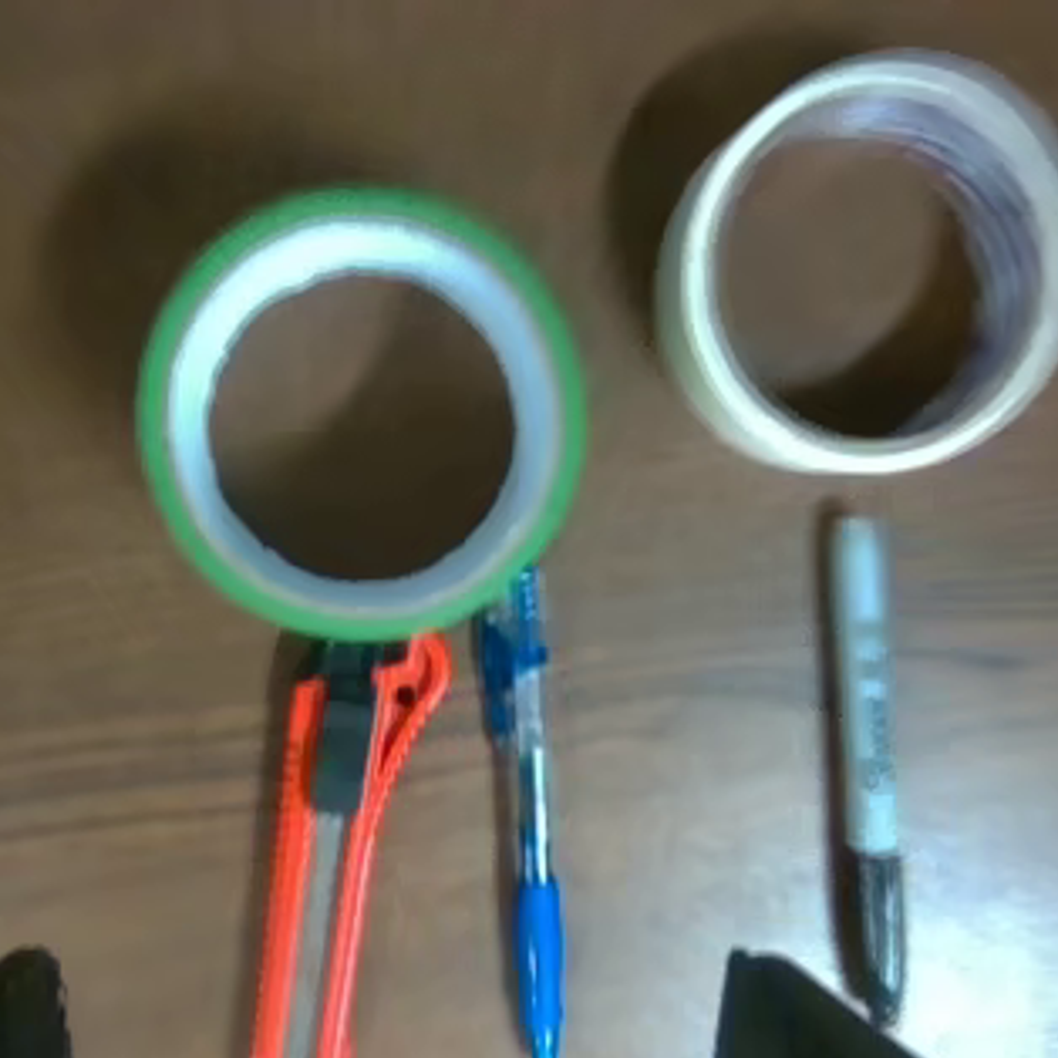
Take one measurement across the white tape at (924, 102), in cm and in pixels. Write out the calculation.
Real size ~ 9.1 cm
Edge pixels: (748, 121), (1005, 421)
Apparent size = sqrt((1005 - 748)**2 + (421 - 121)**2) = 395 px
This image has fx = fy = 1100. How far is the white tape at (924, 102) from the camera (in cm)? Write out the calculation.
Depth = focal length * real size / apparent size = 1100 * 9.1 / 395 = 25.3 cm
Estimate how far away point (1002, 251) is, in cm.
26.2
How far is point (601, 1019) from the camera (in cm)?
29.3
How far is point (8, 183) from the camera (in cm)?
26.0
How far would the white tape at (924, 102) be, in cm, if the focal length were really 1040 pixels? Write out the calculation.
Depth = focal length * real size / apparent size = 1040 * 9.1 / 395 = 24.0 cm
